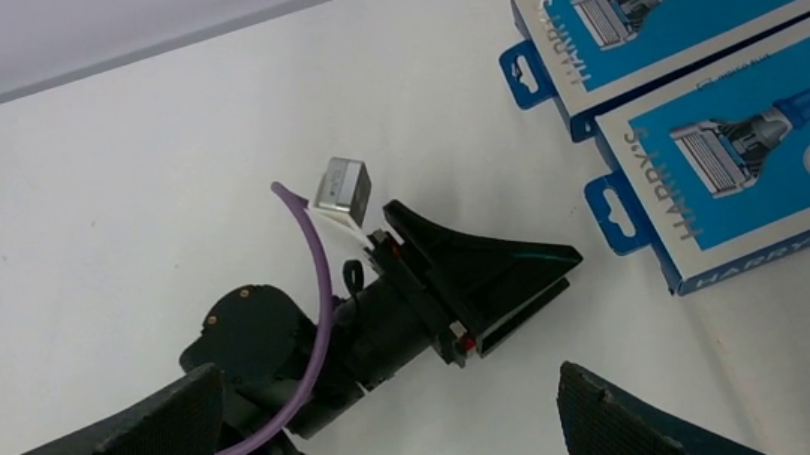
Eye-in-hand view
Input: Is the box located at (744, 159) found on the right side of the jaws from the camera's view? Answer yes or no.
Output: Yes
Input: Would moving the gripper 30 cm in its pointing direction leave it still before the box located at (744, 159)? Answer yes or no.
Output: No
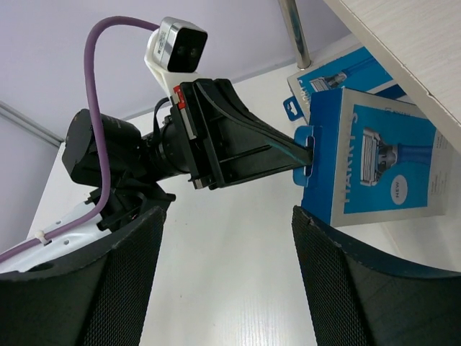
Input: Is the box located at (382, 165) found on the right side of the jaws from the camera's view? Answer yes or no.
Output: Yes
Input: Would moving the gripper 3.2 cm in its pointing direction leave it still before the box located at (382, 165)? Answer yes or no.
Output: Yes
